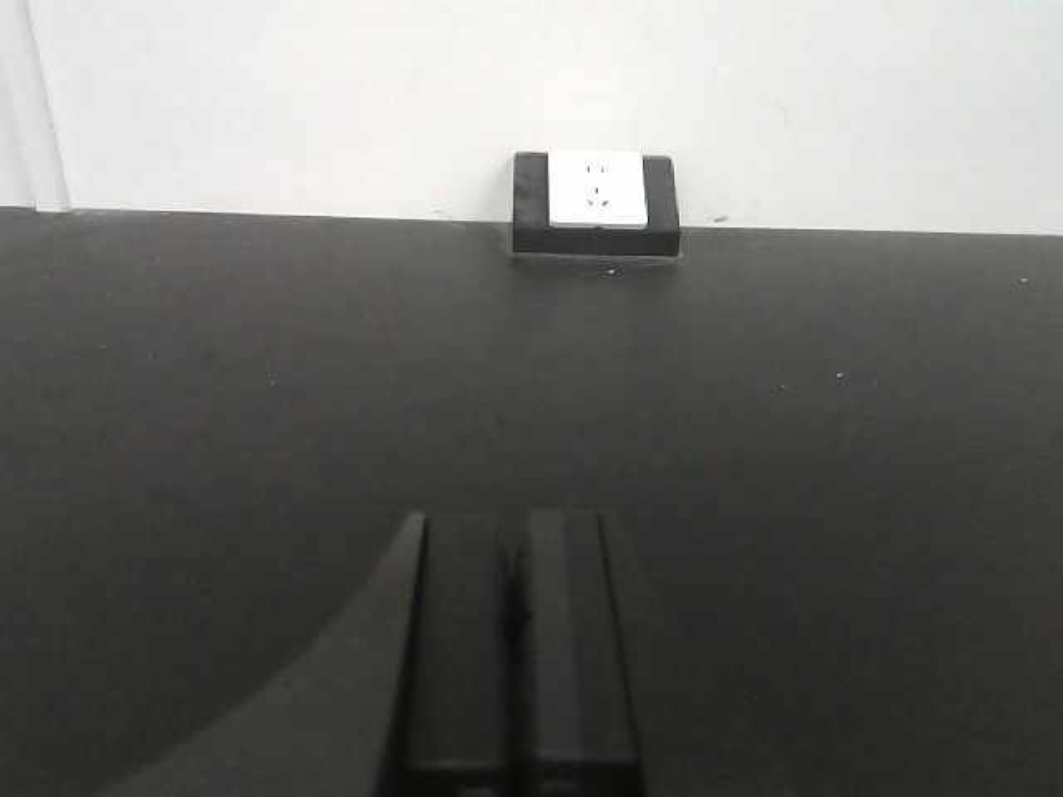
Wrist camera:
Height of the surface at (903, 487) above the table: 0 millimeters
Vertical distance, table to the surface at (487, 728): 178 millimeters
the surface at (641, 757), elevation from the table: 182 millimeters
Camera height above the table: 245 millimeters
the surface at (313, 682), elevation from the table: 180 millimeters
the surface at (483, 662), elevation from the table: 177 millimeters
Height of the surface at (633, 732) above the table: 181 millimeters
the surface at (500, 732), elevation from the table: 178 millimeters
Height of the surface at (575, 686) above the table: 179 millimeters
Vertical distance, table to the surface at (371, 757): 185 millimeters
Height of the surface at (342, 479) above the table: 0 millimeters
